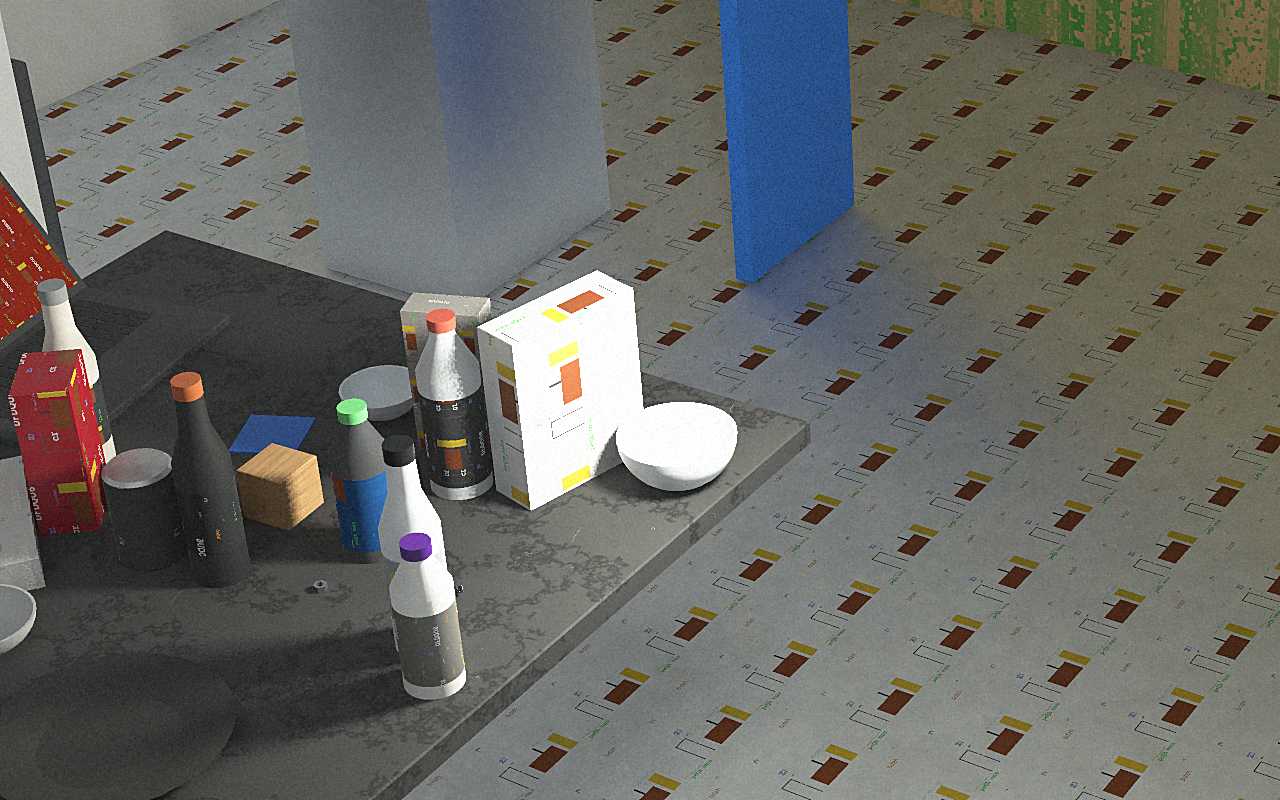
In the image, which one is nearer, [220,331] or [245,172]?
[220,331]

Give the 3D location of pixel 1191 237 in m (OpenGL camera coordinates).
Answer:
(0.976, 0.288, -4.599)

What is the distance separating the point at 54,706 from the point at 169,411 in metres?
0.56

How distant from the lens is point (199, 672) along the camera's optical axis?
251.0cm

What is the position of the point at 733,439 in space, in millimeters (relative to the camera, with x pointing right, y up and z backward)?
(98, -42, -2733)

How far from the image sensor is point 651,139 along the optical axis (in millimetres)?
5110

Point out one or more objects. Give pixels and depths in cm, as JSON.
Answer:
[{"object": "bowl", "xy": [380, 391], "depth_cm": 296.3}, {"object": "box", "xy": [59, 441], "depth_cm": 271.0}]

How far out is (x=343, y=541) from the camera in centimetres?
268.2

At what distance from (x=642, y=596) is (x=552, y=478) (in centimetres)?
106.2

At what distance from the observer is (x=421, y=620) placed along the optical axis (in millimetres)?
2425

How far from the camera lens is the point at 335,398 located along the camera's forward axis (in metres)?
2.97

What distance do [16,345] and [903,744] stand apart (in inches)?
49.63

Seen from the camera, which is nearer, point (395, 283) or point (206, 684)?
point (206, 684)

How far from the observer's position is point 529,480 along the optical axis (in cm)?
272.3

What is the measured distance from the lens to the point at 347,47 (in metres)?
4.43

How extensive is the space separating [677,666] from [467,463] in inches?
37.94

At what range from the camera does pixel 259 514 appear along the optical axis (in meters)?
2.75

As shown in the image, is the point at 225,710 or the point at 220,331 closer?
the point at 225,710
